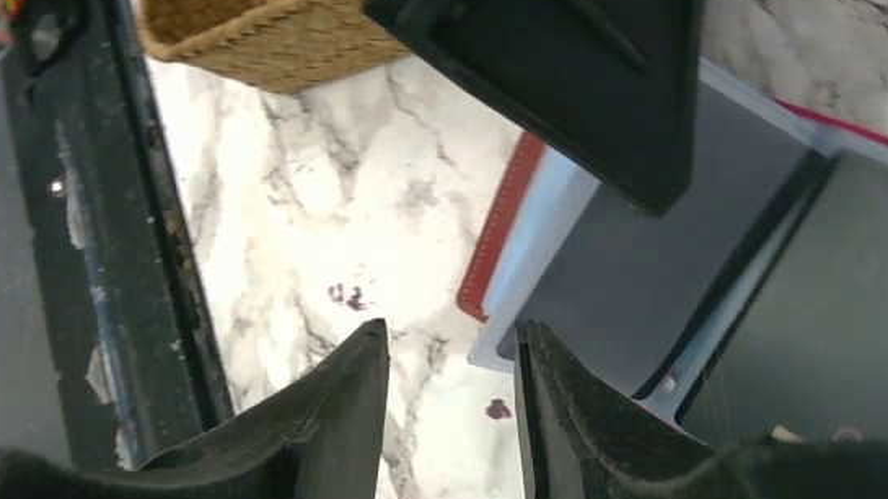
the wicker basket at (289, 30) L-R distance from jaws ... left 2.4in
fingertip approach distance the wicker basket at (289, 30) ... 4.8in
